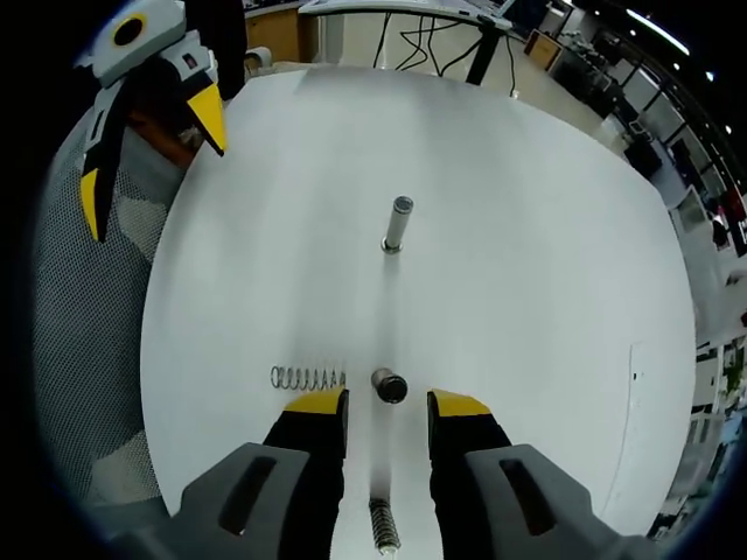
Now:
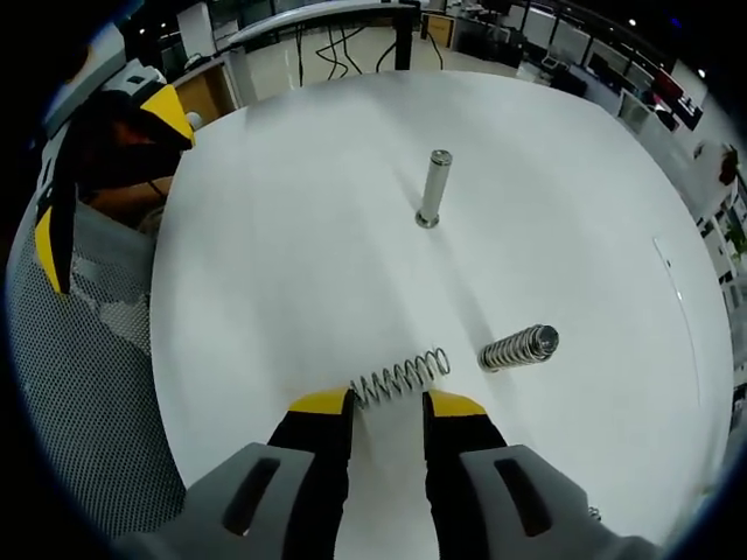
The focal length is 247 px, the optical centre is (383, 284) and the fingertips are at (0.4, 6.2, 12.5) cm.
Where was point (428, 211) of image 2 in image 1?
[391, 240]
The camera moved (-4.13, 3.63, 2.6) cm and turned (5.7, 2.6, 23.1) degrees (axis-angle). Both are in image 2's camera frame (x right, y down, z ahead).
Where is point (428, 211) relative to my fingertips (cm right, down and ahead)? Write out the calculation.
In image 1: (391, 240)
Lens distortion: small
Without the rotation = (391, 240) rotated by (-5.7, -2.6, -23.1) degrees = (367, 267)
Shift in x = 367 - 428 = -61 px
Pixels from centre = 367 - 383 = -16 px
Depth = (focal length · move right - pixels from centre · move ahead) / shift = (247 · (-4.13) - (-16) · 2.6) / (-61) = (-1020.11 - (-41.6)) / (-61) = -978.51 / (-61) = 16.0 cm
Right of the camera ≈ 3.0 cm
Down from the camera ≈ -4.9 cm
Offset = (right, down, depth) - fingertips = (3.0, -4.9, 16.0) - (0.4, 6.2, 12.5) = (2.6, -11.1, 3.5) cm
Is that point where the fingertips would close? no
